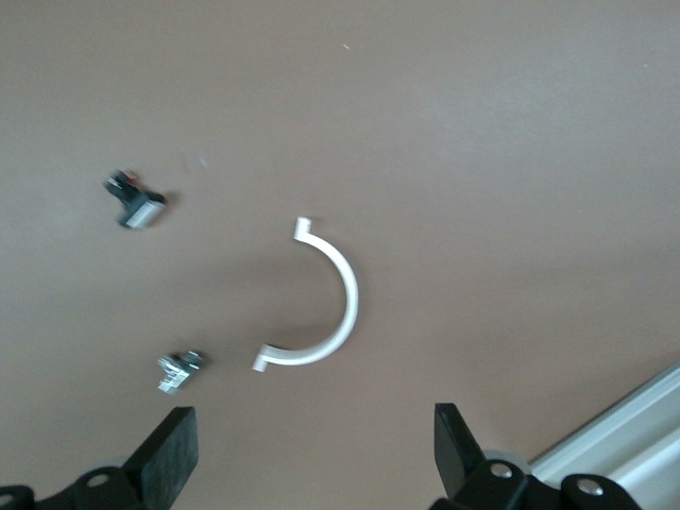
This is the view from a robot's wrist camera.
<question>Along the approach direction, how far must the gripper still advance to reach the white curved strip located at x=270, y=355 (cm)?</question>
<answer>32.8</answer>
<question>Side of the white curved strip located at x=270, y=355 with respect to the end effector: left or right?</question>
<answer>left</answer>
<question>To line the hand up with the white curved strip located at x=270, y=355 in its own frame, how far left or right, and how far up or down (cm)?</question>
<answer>left: 7.9; down: 8.3</answer>
